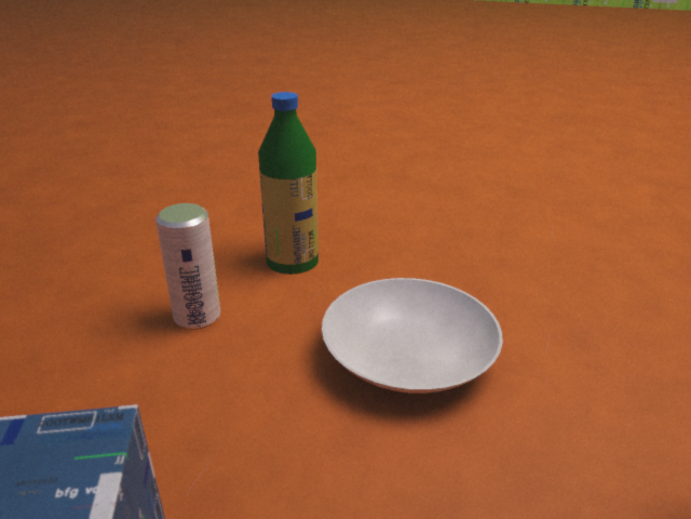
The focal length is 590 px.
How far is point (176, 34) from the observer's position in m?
2.150

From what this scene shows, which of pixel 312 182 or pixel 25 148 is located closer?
pixel 312 182

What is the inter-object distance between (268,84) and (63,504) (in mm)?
1453

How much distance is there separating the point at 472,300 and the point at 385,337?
0.342 feet

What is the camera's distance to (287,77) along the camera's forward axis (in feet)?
5.317

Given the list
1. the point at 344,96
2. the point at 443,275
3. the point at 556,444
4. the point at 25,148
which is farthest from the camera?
the point at 344,96

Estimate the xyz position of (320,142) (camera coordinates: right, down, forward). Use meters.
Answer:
(-0.051, -0.235, 1.180)

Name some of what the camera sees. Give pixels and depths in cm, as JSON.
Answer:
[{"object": "bottle", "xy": [288, 190], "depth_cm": 69.7}, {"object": "can", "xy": [189, 264], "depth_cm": 61.2}, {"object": "bowl", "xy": [411, 334], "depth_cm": 64.6}]

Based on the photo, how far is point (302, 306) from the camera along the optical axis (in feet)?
2.288

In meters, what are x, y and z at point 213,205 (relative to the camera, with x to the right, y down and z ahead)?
(-0.209, -0.084, 0.928)

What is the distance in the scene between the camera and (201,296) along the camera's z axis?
0.637 meters

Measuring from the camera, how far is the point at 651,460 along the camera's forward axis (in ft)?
1.662

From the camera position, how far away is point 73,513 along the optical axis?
0.206 m

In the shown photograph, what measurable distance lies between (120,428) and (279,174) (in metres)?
0.479

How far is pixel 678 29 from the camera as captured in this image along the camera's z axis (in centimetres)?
227.6

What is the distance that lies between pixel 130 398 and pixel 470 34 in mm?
1995

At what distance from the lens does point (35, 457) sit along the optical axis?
226 mm

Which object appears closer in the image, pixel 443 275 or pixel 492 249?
pixel 443 275
